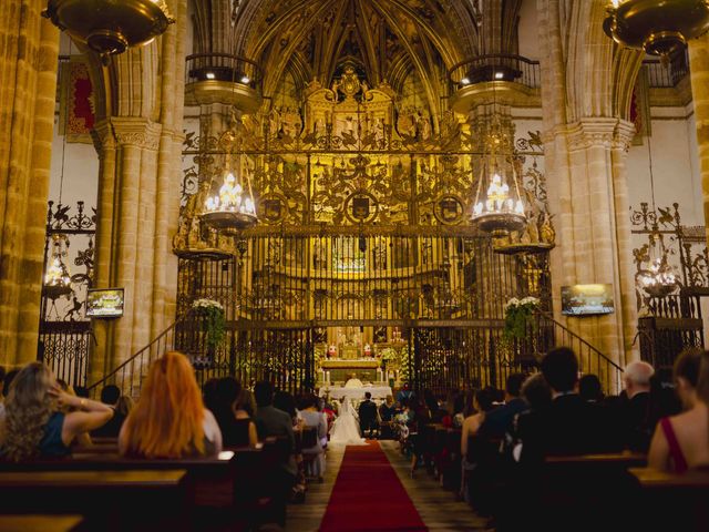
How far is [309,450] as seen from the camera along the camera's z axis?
8734 millimetres

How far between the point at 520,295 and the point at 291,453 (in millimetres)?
8357

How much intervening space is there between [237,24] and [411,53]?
6.61 m

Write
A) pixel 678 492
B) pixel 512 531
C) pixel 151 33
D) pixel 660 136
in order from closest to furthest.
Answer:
pixel 678 492, pixel 512 531, pixel 151 33, pixel 660 136

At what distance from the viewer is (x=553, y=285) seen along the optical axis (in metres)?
12.9

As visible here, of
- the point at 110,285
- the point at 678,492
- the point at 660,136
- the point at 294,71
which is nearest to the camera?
the point at 678,492

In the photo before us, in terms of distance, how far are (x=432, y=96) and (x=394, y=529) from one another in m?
20.1

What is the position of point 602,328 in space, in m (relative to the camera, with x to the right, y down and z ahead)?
(4.05, 1.02, 11.95)

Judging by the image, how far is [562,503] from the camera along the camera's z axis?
3.72 meters

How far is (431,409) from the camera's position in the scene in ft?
35.9

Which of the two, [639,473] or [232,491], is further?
[232,491]

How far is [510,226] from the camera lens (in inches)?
451

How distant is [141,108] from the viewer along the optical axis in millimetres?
12336

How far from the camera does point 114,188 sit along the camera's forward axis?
1217 cm

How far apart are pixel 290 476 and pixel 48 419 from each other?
9.56ft

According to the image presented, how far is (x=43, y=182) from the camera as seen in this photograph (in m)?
7.34

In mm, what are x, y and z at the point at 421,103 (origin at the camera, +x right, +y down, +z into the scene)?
(2363, -5722, 25766)

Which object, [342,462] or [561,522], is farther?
[342,462]

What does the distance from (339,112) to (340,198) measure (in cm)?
1224

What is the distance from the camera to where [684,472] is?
2.77 meters

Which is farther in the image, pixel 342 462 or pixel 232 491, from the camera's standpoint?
pixel 342 462

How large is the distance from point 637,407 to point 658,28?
11.5 ft

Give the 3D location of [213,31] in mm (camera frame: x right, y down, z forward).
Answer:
(-3845, -6378, 19891)
